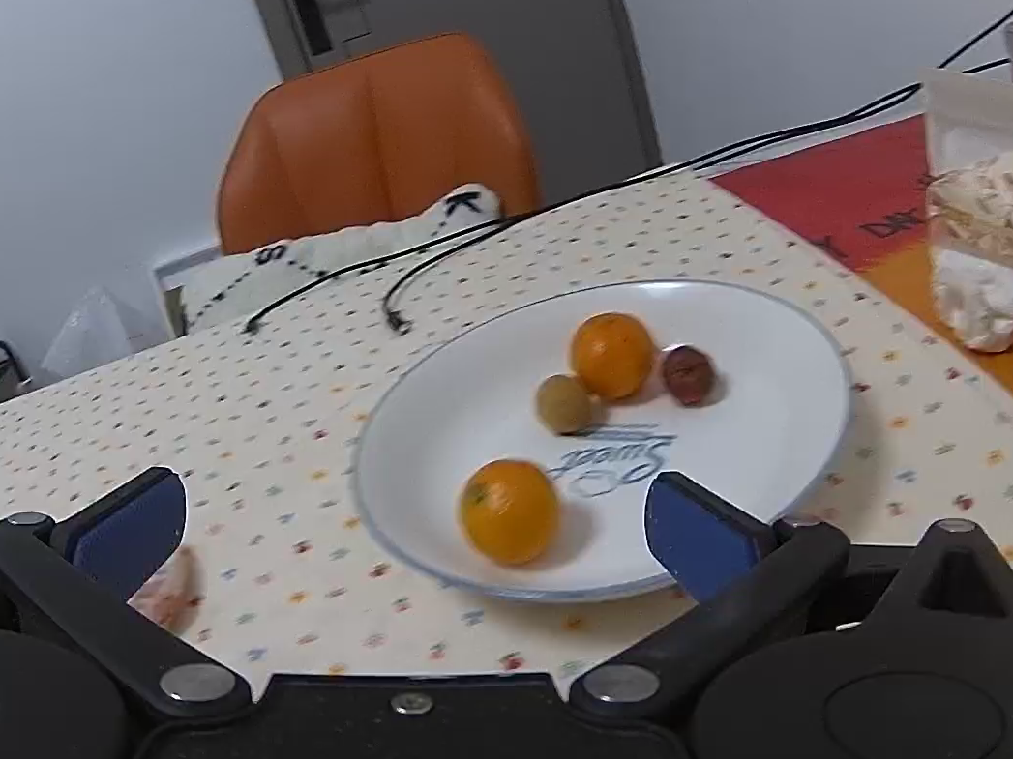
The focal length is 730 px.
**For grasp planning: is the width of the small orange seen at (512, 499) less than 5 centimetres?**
yes

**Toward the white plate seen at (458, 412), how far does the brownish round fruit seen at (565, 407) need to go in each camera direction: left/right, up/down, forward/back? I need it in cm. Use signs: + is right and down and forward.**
(-4.6, 0.6, 2.9)

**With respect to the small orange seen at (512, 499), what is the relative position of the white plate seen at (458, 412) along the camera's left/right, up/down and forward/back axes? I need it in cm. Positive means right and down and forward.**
(-1.4, -1.8, 9.2)

